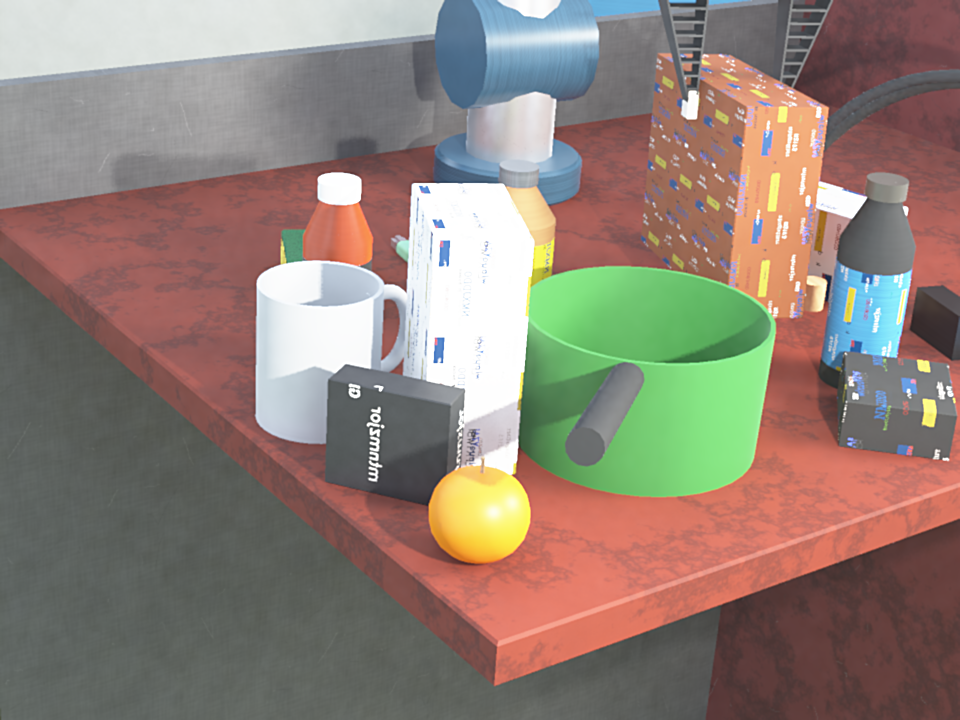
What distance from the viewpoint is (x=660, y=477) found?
1123mm

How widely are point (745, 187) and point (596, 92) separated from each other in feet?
2.214

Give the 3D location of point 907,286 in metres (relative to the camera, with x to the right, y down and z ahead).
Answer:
(0.313, -0.054, 1.275)

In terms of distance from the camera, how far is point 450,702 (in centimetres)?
212.8

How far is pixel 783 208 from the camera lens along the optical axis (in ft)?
4.134

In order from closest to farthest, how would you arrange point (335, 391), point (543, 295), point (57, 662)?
point (335, 391)
point (543, 295)
point (57, 662)

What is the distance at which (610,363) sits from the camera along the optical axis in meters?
1.094

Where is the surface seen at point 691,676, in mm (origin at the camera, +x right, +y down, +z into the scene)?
(291, 435, 2393)

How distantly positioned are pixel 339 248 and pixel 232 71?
46.1 cm

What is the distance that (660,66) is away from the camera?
1.415m

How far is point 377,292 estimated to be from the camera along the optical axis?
3.803ft

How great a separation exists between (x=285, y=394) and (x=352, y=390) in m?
0.088

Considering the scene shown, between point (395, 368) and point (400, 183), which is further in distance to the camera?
point (400, 183)

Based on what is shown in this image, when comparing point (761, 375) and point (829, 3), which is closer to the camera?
point (761, 375)

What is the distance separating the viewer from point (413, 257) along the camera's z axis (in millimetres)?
1162

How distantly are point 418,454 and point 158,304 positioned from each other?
1.211 ft

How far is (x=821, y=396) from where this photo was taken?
128.8 centimetres
